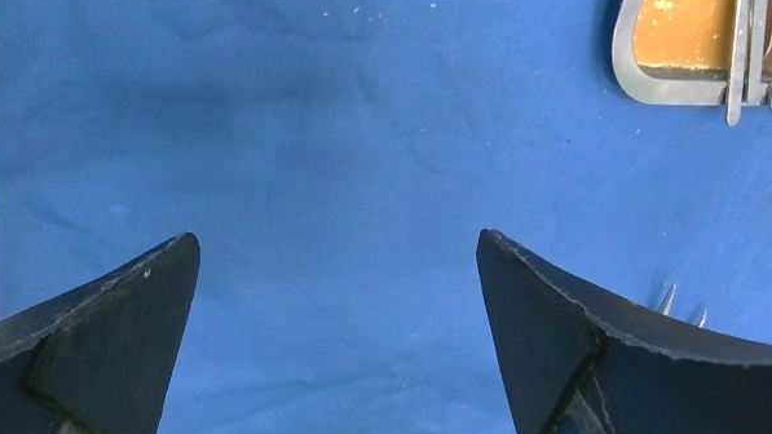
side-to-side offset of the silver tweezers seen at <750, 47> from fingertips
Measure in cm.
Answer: right by 20.0 centimetres
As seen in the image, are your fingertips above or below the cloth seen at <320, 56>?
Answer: below
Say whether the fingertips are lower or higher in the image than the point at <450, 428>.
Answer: higher
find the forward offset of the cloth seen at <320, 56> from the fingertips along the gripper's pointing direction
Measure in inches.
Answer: 2.9 inches
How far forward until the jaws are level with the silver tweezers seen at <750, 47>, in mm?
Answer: 123 millimetres
